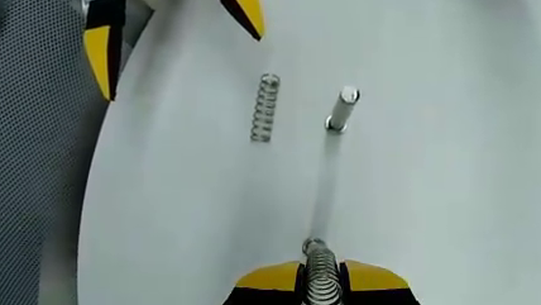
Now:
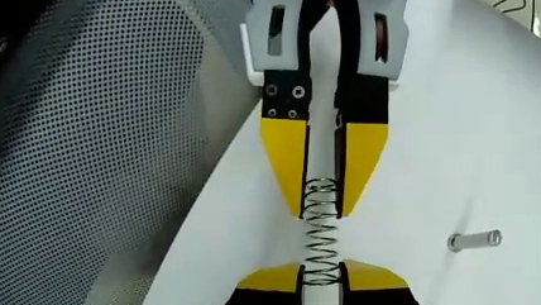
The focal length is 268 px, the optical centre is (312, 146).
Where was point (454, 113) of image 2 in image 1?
[317, 5]
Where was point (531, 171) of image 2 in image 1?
[427, 45]
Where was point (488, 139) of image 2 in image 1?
[362, 21]
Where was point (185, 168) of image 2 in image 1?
[88, 128]
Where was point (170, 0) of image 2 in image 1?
out of view
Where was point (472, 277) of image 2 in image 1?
[370, 161]
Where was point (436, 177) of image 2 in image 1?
[301, 65]
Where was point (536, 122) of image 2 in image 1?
[427, 1]
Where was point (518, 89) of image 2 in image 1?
out of view
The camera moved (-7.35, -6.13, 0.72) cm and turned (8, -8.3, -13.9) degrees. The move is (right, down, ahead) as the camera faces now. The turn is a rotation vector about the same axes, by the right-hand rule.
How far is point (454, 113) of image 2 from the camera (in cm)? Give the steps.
Same point in image 1: (317, 5)
Lens distortion: too large to triangulate
Estimated depth ≈ 24.1 cm
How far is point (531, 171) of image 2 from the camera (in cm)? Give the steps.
Same point in image 1: (427, 45)
Lens distortion: too large to triangulate
Estimated depth ≈ 21.9 cm
